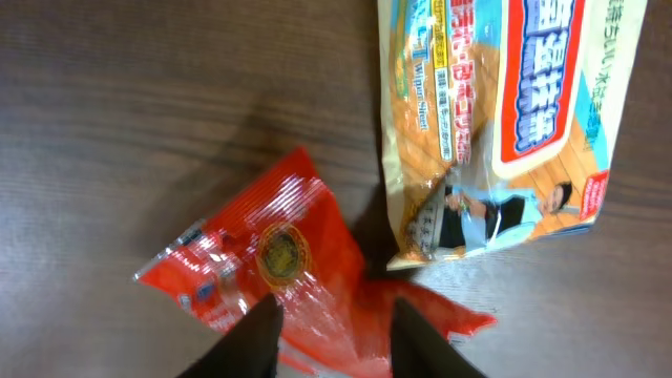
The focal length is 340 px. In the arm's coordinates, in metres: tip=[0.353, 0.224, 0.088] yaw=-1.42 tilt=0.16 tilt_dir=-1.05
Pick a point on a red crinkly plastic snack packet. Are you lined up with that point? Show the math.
Red crinkly plastic snack packet: at (274, 246)
Where the gripper would land: (314, 221)
Offset right in the image ≈ -0.017 m
Offset up in the image ≈ -0.012 m
Image right, in the arm's axes = (cos(yaw), sin(yaw)) = (cos(-1.42), sin(-1.42)) = (0.150, -0.989)
Image up, in the arm's axes = (-sin(yaw), cos(yaw)) = (0.989, 0.150)
Move = offset right × image right + offset up × image up = -0.017 × (0.150, -0.989) + (-0.012) × (0.989, 0.150) = (-0.014, 0.015) m
Goal = tip + move = (0.353, 0.224) + (-0.014, 0.015) = (0.339, 0.239) m
Distance to move = √((-0.014)² + 0.015²) = 0.021 m
Lined up (within 0.02 m)? 0.021 ≥ 0.02, so no
